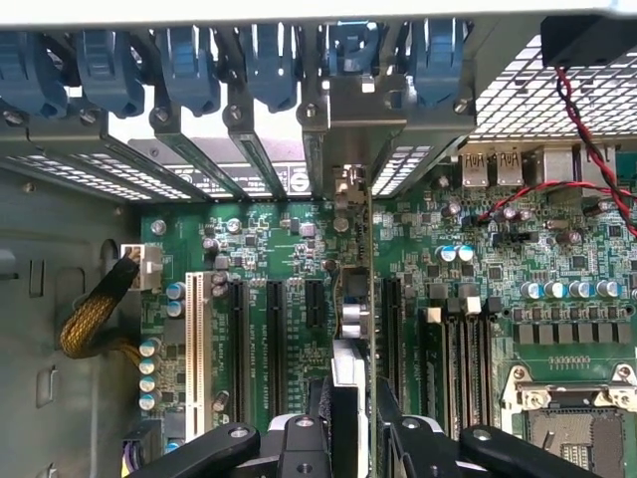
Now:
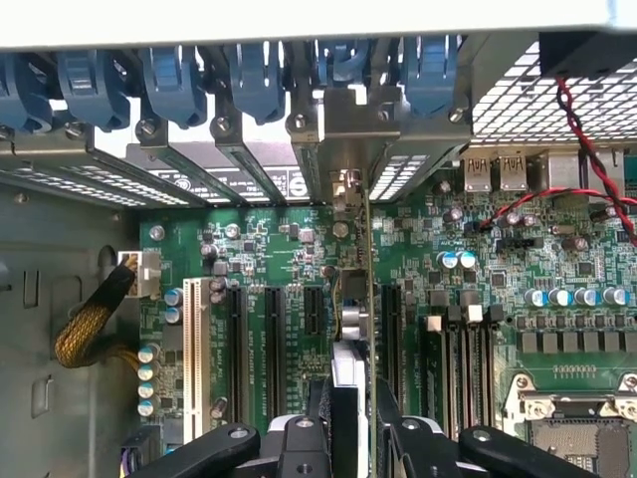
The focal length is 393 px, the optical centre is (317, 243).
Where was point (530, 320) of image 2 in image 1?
[526, 312]
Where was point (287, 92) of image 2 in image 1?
[298, 82]
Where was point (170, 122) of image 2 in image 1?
[184, 110]
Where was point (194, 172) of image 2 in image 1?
[201, 163]
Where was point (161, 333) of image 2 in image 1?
[163, 327]
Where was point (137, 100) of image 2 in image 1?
[152, 88]
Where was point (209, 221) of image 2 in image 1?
[211, 216]
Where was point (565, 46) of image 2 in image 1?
[567, 35]
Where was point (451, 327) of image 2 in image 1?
[450, 318]
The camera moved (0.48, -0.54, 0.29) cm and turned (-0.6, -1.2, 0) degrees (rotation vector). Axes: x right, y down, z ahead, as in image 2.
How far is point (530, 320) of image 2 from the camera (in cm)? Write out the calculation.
In image 1: (526, 312)
Lens distortion: small
Corrected for the turn = (526, 312) rotated by (0.6, 1.2, 0) degrees = (536, 309)
Shift in y = 309 − 320 = -11 px
Pixels from centre = 309 − 243 = 66 px
Depth = (focal length × move down − pixels from centre × move ahead) / shift = (393 × (-0.54) − 66 × 0.29) / (-11) = (-212.22 − 19.14) / (-11) = -231.36 / (-11) = 21.0 cm
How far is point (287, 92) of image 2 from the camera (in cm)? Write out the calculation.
In image 1: (298, 82)
Lens distortion: small
Corrected for the turn = (298, 82) rotated by (0.6, 1.2, 0) degrees = (306, 77)
Shift in x = 306 − 287 = 19 px
Pixels from centre = 306 − 317 = -11 px
Depth = (focal length × move right − pixels from centre × move ahead) / shift = (393 × 0.48 − (-11) × 0.29) / 19 = (188.64 − (-3.19)) / 19 = 191.83 / 19 = 10.1 cm
